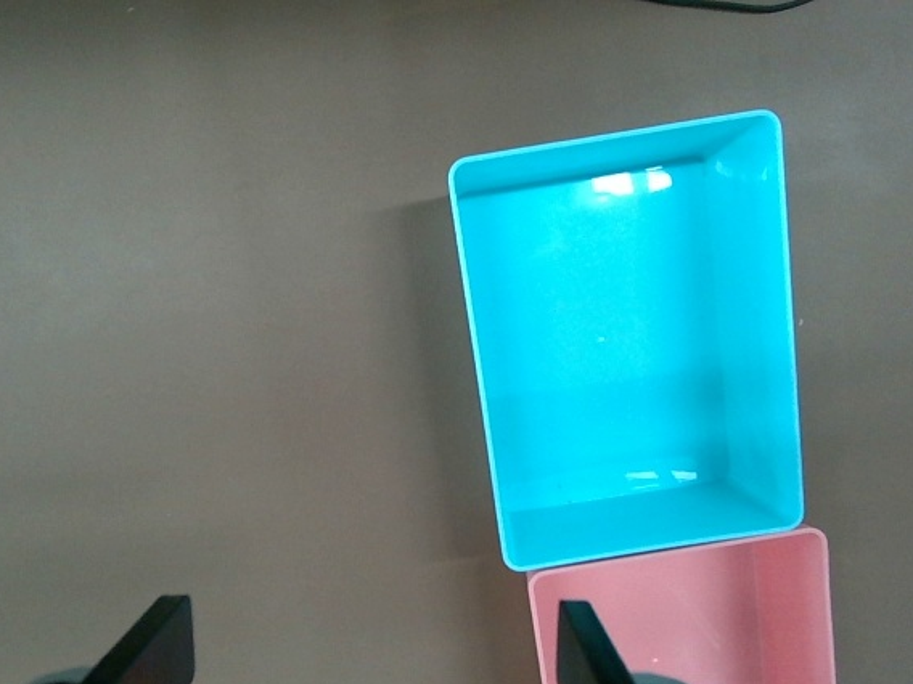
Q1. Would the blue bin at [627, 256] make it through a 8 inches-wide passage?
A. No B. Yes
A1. A

